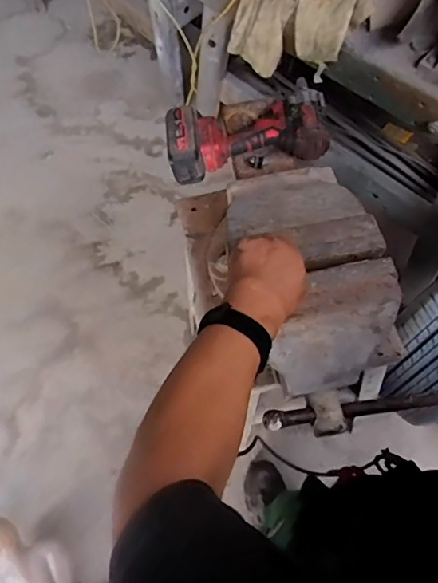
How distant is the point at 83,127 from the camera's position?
6.510 feet

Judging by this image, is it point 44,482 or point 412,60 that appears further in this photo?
point 44,482

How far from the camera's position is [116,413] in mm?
1517

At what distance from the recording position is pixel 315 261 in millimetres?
638

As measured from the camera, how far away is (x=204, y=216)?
981mm

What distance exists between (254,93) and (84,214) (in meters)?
0.719

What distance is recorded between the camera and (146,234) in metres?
1.830

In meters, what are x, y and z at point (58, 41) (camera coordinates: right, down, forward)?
(-0.697, -1.090, 2.110)

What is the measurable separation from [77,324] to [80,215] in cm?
40.8

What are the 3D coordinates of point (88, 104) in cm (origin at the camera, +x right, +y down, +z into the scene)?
(-54.4, -78.1, 204.7)

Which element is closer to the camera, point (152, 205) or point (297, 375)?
point (297, 375)

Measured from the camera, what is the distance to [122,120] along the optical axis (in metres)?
1.920

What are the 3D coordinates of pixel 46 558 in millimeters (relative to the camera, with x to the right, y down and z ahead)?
(-438, 675, 1313)

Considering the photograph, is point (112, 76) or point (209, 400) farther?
point (112, 76)

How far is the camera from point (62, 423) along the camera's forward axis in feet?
4.974

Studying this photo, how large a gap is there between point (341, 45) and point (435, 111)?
0.840 ft

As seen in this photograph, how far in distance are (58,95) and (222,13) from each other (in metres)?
1.039

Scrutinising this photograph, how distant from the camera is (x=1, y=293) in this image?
1.673 meters

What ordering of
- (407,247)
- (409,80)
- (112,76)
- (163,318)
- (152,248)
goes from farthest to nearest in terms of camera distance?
(112,76)
(152,248)
(163,318)
(407,247)
(409,80)

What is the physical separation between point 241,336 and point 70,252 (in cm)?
137.2

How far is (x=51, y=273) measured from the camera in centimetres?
166.5

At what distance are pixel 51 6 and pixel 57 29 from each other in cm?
12.8

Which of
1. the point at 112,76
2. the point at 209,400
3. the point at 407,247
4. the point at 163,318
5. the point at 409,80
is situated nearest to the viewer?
the point at 209,400
